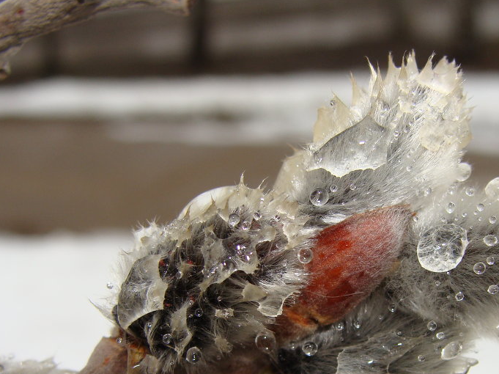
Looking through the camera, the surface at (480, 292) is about 0.057 m away.
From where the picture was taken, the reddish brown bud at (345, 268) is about 0.058 m away.
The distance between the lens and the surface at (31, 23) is 0.068 m.
